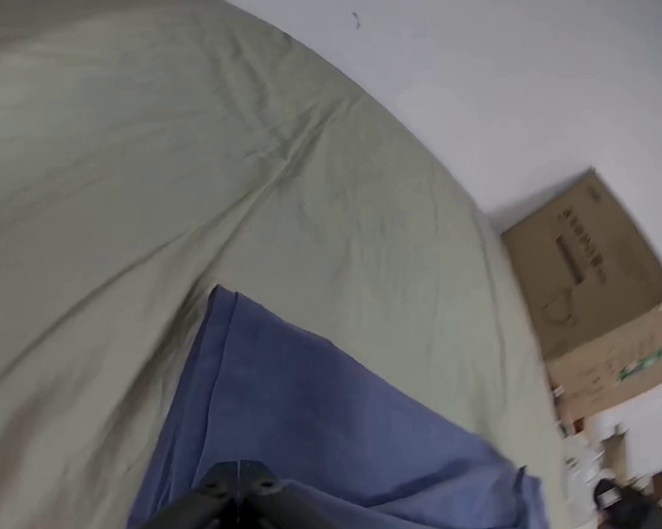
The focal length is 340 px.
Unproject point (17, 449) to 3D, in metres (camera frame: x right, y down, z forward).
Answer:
(-0.130, 0.076, 0.087)

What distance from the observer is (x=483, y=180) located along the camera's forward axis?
1200 mm

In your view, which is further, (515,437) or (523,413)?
(523,413)

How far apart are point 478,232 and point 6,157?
1011 millimetres

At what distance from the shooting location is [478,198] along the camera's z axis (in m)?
1.250

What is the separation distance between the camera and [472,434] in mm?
351

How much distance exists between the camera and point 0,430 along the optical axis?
0.282ft

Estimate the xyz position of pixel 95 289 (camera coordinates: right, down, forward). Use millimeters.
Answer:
(-126, 10, 156)

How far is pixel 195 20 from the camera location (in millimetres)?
522

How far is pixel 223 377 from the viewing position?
18.5cm

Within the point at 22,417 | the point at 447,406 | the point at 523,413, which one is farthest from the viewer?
the point at 523,413

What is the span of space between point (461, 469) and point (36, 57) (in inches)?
23.72

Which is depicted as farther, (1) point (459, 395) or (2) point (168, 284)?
(1) point (459, 395)

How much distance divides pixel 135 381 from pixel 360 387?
0.547 feet

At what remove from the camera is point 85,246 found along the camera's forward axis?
165 mm

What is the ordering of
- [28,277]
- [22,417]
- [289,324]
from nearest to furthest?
[22,417] < [28,277] < [289,324]

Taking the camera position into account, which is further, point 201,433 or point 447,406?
point 447,406

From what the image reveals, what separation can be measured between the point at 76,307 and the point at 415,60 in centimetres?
110.9

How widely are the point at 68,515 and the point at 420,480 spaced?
0.267m

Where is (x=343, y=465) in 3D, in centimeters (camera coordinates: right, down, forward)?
(1.5, 13.4, 20.8)

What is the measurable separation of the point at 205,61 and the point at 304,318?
1.292 feet

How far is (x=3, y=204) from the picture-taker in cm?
13.9

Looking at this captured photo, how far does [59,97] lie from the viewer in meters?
0.212
